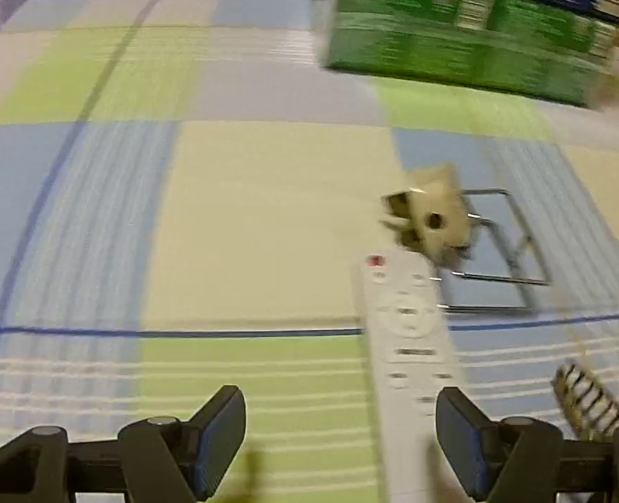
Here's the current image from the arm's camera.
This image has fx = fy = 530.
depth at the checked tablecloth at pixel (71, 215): 0.271 m.
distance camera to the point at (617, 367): 0.239 m.
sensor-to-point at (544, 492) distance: 0.071 m.
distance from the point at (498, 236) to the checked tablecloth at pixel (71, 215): 0.245 m.
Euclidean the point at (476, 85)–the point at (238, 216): 0.268 m.
